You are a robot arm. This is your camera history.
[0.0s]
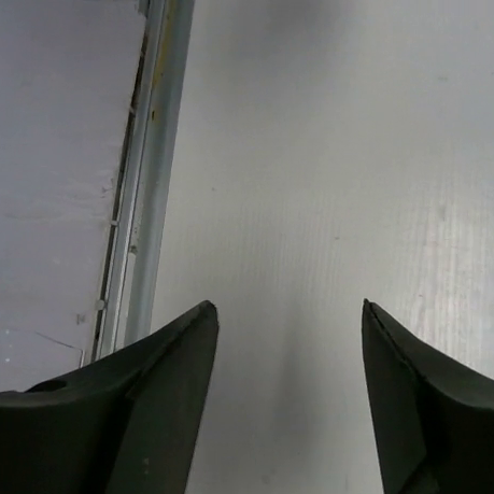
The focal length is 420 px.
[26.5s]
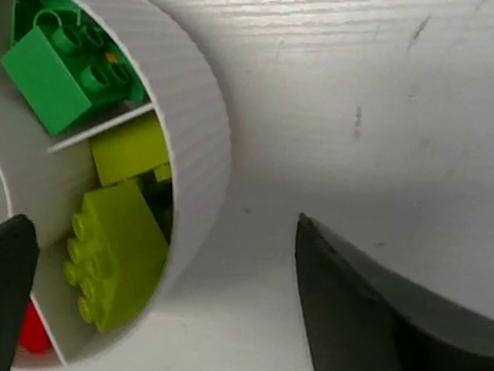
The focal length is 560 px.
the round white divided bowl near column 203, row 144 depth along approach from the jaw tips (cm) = 5.0
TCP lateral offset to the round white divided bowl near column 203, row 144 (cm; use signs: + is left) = -1.1
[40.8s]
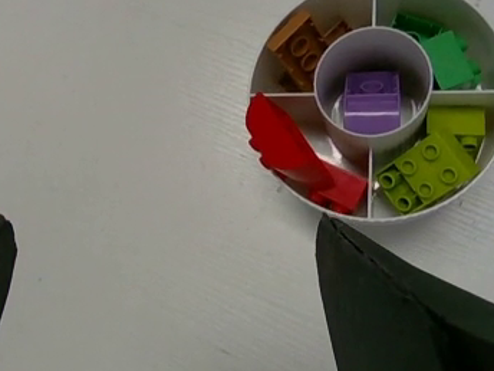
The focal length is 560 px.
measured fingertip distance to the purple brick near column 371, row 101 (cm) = 21.7
